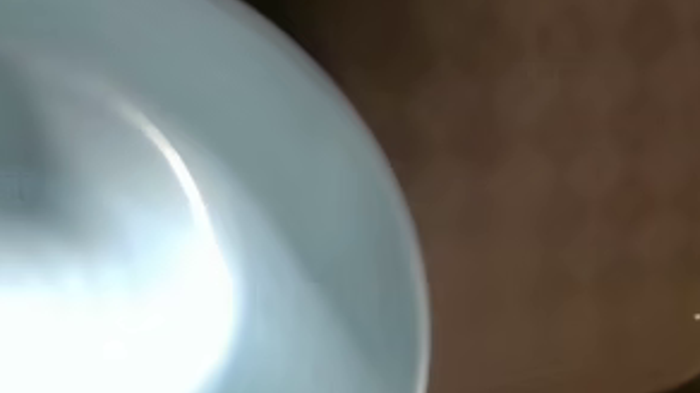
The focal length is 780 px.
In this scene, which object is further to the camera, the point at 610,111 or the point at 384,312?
the point at 610,111

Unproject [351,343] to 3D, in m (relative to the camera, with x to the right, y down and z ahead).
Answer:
(0.000, 0.022, 0.113)

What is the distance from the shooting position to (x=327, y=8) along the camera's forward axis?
138mm

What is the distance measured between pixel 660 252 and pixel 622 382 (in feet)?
0.105

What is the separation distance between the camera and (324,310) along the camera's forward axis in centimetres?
11.7

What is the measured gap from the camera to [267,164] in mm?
114

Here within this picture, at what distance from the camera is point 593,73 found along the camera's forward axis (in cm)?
16.0

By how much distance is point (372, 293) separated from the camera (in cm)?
10.8

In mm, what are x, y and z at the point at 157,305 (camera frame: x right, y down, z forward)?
(-33, 19, 130)

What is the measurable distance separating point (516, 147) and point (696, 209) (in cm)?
4.9

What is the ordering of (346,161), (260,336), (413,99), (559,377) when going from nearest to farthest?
(346,161)
(260,336)
(413,99)
(559,377)

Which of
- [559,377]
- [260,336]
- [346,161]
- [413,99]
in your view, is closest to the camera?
[346,161]

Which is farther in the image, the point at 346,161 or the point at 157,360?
the point at 157,360

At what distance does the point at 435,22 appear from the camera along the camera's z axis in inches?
5.72

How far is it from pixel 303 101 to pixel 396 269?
0.025 m

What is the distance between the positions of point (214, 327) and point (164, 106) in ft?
0.130

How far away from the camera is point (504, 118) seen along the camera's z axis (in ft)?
0.511

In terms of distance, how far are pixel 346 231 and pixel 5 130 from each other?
0.054 m

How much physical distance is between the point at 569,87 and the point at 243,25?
84 millimetres

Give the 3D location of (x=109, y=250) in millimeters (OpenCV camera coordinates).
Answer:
(-40, 9, 126)

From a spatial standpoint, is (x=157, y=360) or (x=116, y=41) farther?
(x=157, y=360)

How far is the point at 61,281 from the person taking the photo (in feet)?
0.409

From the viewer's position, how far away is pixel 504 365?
172mm
